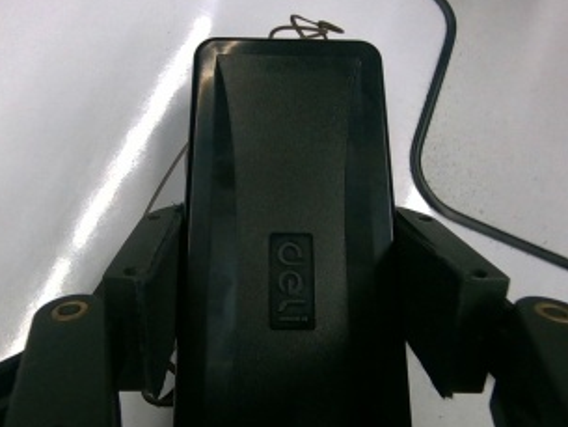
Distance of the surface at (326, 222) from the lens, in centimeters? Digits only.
8.5

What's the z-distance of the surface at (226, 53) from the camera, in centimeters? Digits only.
9.3

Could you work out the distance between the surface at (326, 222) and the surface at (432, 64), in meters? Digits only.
0.096

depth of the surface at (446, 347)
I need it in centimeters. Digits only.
7.1

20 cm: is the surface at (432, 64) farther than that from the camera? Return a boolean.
false

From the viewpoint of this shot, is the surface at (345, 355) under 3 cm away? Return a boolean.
false

